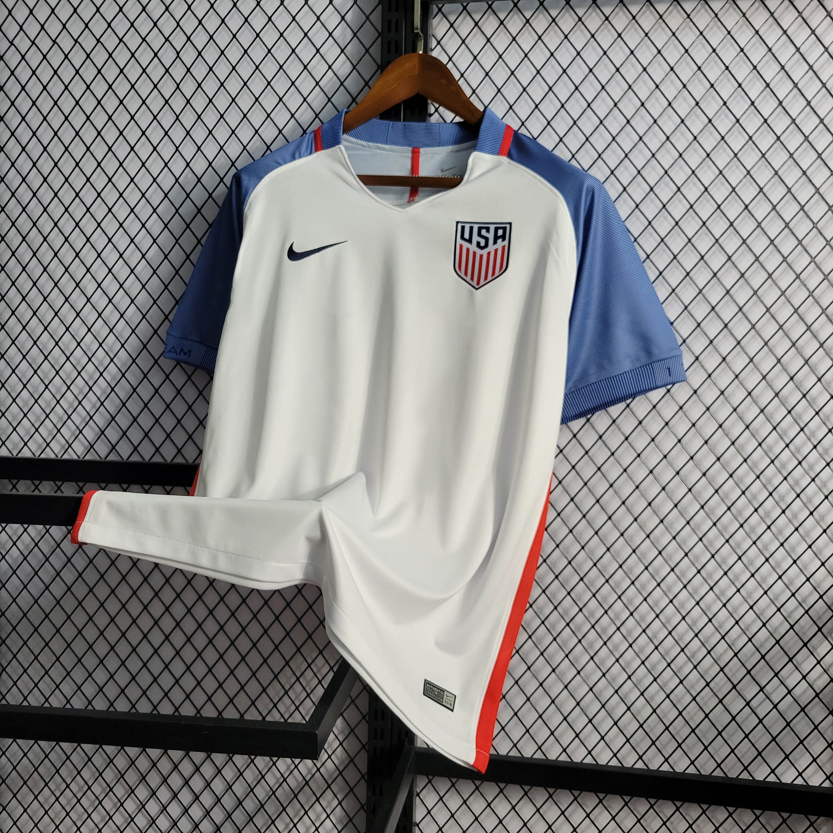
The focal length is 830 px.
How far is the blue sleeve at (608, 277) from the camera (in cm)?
95.0
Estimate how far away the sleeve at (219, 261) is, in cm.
97.0
